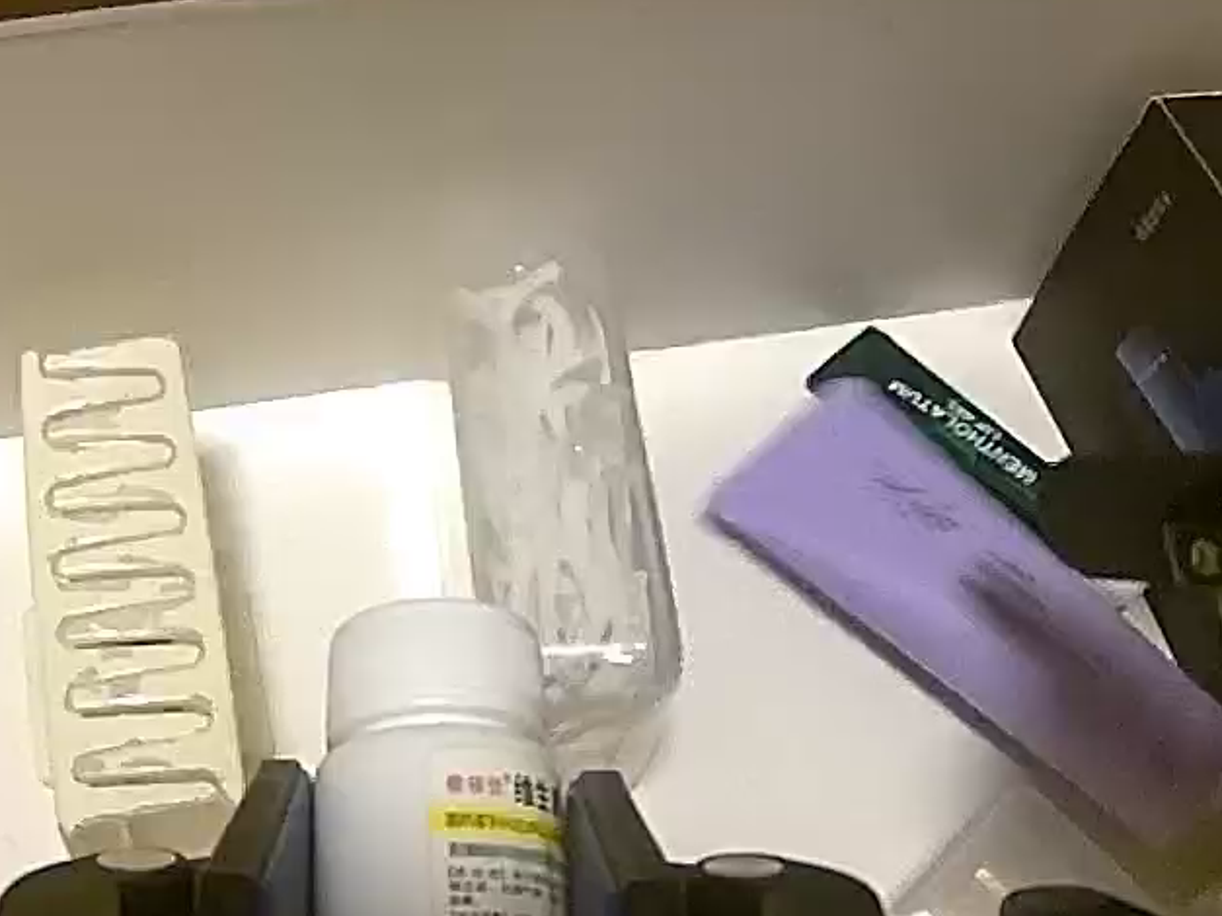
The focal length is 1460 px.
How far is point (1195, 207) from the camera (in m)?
0.25
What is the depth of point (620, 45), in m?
0.23
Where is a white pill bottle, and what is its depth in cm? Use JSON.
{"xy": [439, 731], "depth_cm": 14.5}
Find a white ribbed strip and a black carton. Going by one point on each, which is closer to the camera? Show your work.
White ribbed strip: pixel (127, 614), depth ≈ 21.3 cm
Black carton: pixel (1197, 262), depth ≈ 24.9 cm
Depths: 21.3 < 24.9
Closer to the camera: white ribbed strip
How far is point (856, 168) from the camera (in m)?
0.27
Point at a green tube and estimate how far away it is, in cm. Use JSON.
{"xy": [944, 419], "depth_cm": 29.1}
